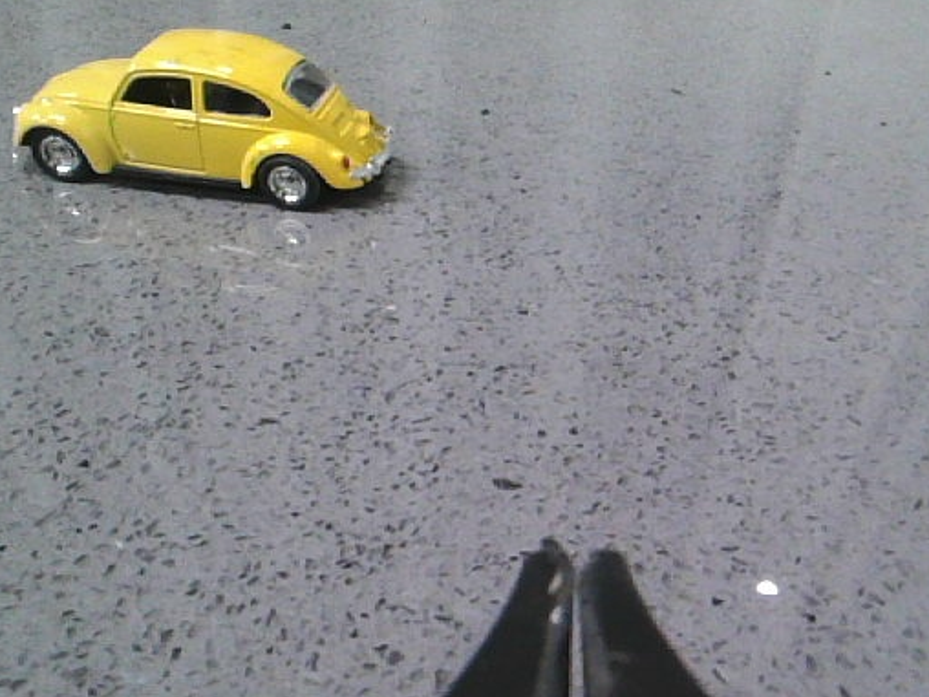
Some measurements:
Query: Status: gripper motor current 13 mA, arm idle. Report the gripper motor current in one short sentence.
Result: The gripper motor current is 13 mA.
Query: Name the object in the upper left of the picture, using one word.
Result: Car
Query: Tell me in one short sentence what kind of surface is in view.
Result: It is a shiny grey surface with dark speckles.
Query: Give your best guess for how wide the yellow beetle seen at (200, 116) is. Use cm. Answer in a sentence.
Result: The real-world width of the yellow beetle seen at (200, 116) is close to 4.5 cm.
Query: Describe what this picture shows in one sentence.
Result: A yellow toy car sits on a glossy, speckled grey surface, with the dark tips of a gripper visible at the bottom edge.
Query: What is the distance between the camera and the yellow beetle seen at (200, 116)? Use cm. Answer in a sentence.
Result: In camera coordinates, the yellow beetle seen at (200, 116) has a depth of 26.3 cm.
